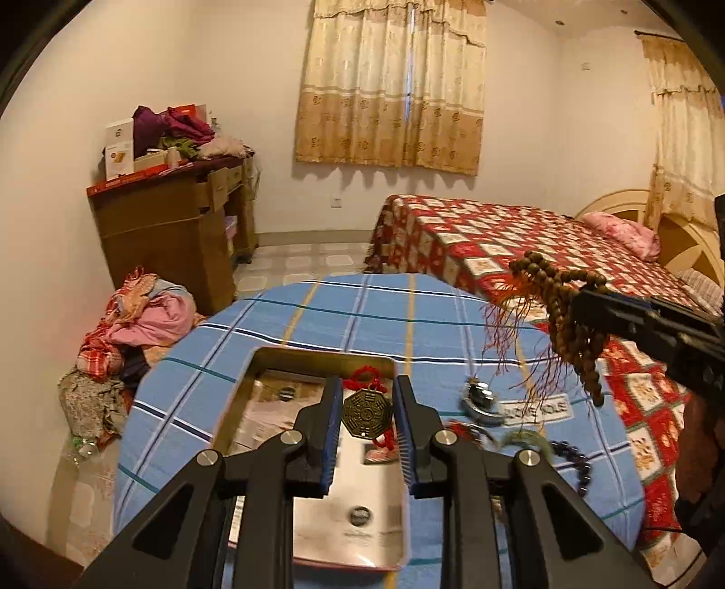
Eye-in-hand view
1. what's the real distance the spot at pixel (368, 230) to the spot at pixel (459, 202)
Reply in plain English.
The distance is about 1.11 m.
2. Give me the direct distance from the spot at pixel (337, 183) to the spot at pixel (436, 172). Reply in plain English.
~0.82 m
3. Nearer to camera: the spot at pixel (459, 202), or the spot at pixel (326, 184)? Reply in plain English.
The spot at pixel (459, 202) sits closer.
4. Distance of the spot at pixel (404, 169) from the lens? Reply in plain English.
Close to 2.02 m.
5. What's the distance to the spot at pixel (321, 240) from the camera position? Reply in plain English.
2.24 m or so.
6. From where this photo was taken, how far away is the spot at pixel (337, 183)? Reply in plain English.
I'd estimate 2.01 m.
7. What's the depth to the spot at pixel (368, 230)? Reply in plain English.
Its depth is about 2.29 m.
